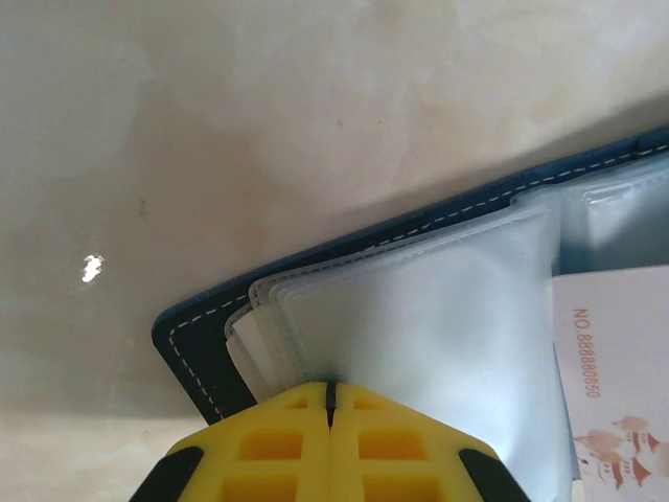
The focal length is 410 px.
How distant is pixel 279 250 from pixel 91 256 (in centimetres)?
3.4

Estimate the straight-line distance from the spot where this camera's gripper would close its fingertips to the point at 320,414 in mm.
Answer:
20

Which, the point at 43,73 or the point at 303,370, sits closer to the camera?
the point at 43,73

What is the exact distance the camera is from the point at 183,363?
3.36 inches

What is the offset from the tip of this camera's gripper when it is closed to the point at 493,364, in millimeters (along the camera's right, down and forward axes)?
(37, -9, 0)

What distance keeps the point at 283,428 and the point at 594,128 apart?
3.33 inches

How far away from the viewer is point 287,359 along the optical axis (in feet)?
0.28

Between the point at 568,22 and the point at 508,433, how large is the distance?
91mm

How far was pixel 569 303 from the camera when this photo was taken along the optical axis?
91 mm

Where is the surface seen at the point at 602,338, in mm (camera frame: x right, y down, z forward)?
(61, 18, 90)

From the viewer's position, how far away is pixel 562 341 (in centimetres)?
9.6

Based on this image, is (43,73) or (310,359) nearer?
(43,73)

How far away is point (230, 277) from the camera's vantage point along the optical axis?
0.08 metres

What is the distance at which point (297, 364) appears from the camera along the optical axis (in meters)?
0.09

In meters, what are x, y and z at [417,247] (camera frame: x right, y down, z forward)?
(0.018, -0.001, 0.081)

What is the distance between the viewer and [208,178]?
0.07 m

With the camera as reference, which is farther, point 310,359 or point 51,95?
point 310,359

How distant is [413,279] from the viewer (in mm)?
83

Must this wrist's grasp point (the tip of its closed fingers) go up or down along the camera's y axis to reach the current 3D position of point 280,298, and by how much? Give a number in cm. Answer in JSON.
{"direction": "up", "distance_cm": 2.6}

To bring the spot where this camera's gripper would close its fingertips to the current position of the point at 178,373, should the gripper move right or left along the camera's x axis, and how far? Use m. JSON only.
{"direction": "left", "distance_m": 0.032}

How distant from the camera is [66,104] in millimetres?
64

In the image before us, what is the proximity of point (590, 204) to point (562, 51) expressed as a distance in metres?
0.03

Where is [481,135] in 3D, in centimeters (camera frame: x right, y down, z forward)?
(3.0, -2.3, 7.9)

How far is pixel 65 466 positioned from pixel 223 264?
0.06 metres

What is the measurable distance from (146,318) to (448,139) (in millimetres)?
69
